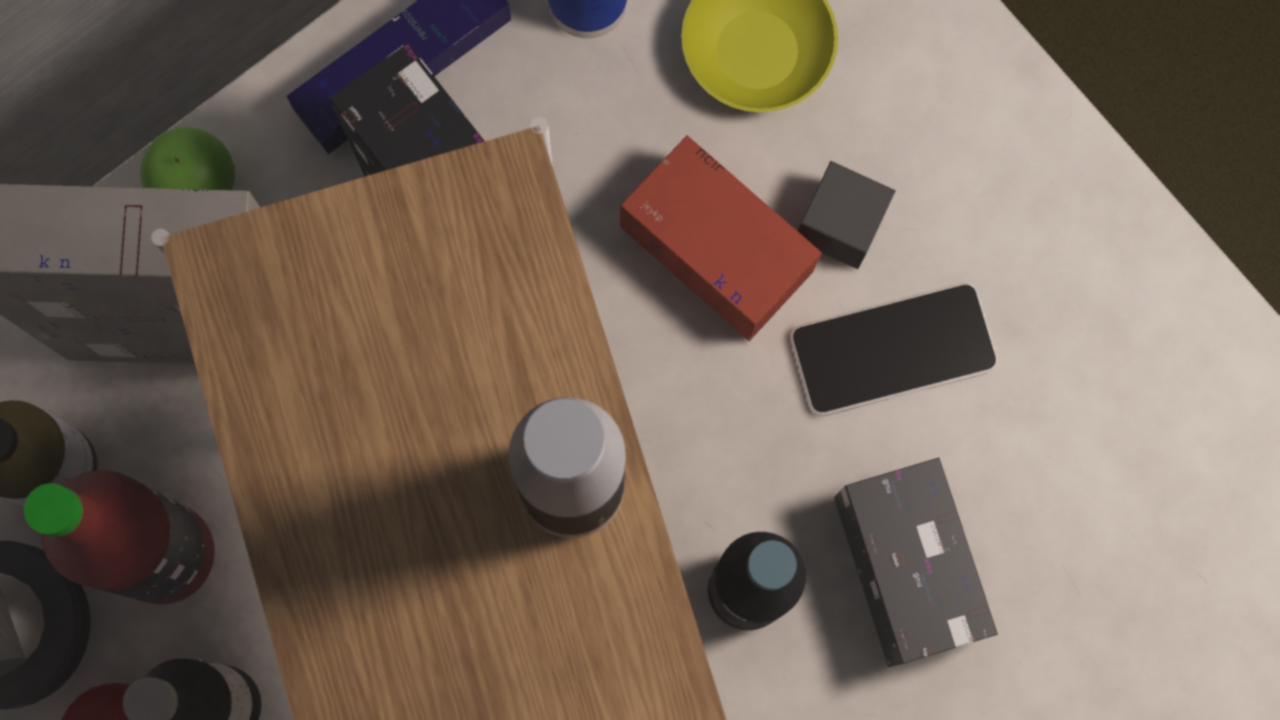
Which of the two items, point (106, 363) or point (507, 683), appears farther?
point (106, 363)

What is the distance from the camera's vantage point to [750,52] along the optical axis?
5.042ft

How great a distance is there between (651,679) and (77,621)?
0.690 metres

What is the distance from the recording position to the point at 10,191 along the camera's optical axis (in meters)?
1.204

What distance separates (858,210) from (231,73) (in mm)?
981

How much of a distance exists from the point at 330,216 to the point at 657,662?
0.826 ft

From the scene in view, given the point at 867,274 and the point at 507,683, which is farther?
the point at 867,274

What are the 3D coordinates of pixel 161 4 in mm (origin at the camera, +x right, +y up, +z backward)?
(-472, 350, -1943)

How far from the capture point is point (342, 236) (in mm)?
903

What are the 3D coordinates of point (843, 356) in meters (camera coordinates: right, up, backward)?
(0.154, 0.003, -1.489)

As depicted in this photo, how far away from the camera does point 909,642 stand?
1.382 m

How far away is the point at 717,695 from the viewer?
0.867 metres

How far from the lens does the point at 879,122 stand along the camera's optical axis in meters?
1.532

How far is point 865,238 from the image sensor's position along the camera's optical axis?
1.459m

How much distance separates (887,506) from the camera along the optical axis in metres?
1.400

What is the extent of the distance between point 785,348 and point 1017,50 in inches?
11.88
